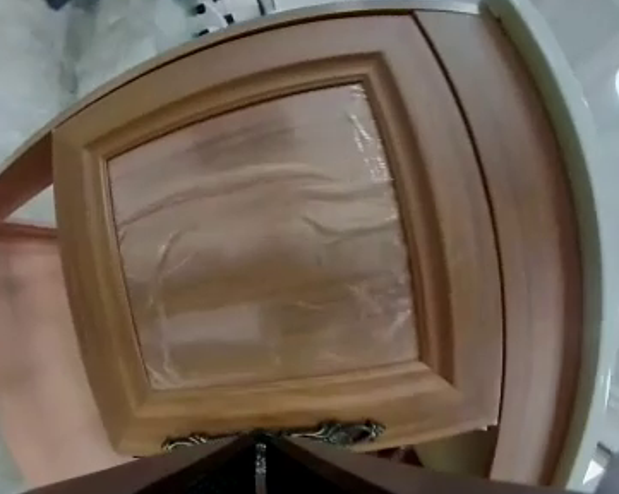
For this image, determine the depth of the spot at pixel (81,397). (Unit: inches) approximately 11.2 in
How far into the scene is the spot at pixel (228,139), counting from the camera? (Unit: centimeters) approximately 14.9 cm
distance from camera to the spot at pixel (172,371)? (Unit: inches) approximately 5.2 in
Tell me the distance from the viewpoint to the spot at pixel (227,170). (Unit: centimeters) approximately 14.7 cm
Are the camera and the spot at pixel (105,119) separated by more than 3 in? yes
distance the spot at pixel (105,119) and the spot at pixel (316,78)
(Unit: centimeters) approximately 14.2 cm
